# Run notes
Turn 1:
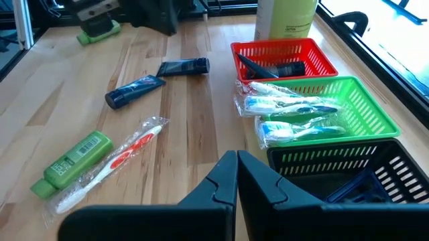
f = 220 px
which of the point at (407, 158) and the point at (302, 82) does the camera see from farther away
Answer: the point at (302, 82)
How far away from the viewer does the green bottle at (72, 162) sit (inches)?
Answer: about 10.6 inches
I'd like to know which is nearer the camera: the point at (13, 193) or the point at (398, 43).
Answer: the point at (13, 193)
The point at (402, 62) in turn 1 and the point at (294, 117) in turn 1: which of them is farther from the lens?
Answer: the point at (402, 62) in turn 1
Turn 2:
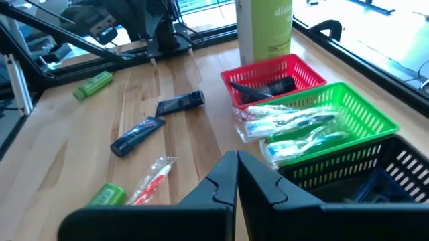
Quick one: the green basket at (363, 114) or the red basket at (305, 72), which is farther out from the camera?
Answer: the red basket
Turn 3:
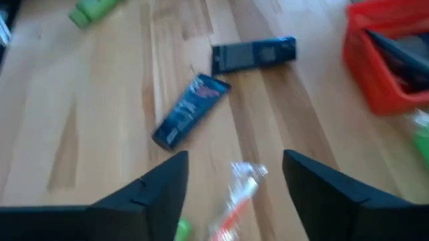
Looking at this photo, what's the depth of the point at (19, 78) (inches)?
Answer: about 11.9 inches
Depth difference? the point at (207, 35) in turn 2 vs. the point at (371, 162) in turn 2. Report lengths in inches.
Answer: about 14.9 inches
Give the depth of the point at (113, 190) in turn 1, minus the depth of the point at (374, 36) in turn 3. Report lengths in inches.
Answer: 2.8 inches
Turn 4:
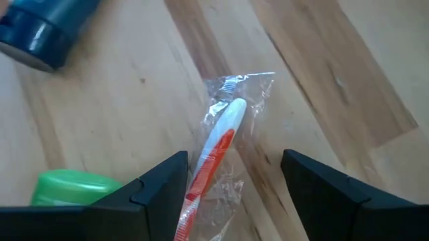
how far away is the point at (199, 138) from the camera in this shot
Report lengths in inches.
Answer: about 4.3 inches
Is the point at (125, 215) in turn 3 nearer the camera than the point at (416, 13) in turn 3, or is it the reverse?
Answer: the point at (125, 215) in turn 3
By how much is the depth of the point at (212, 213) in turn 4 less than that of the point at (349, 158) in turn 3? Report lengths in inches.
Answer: 4.2 inches
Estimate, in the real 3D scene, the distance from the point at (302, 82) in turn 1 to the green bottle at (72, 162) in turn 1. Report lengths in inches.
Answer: about 12.9 inches
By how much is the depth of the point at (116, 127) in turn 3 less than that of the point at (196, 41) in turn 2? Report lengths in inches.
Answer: 14.6 inches
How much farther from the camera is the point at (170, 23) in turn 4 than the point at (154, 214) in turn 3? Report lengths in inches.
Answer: 2.1 inches
